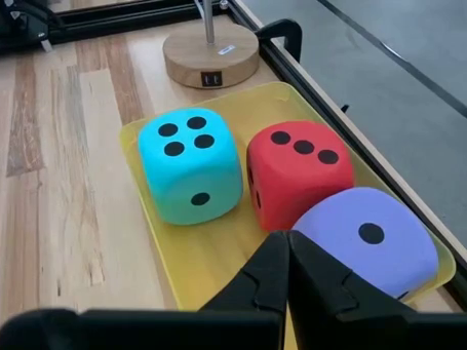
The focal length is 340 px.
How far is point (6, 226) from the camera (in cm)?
32.4
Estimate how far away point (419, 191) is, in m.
1.437
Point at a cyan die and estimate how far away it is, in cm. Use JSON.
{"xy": [186, 163], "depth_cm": 26.8}
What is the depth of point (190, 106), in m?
0.429
